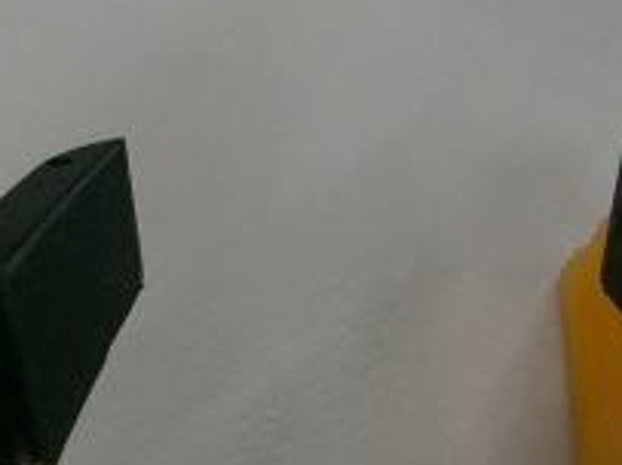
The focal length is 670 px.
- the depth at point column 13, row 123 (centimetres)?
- Approximately 21.0 centimetres
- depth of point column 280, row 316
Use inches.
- Approximately 7.3 inches
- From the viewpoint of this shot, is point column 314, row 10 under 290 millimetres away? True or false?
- True
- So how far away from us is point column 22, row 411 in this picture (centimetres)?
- Approximately 7.7 centimetres
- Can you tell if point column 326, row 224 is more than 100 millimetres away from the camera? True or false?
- True
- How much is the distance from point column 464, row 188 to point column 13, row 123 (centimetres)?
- Approximately 14.2 centimetres
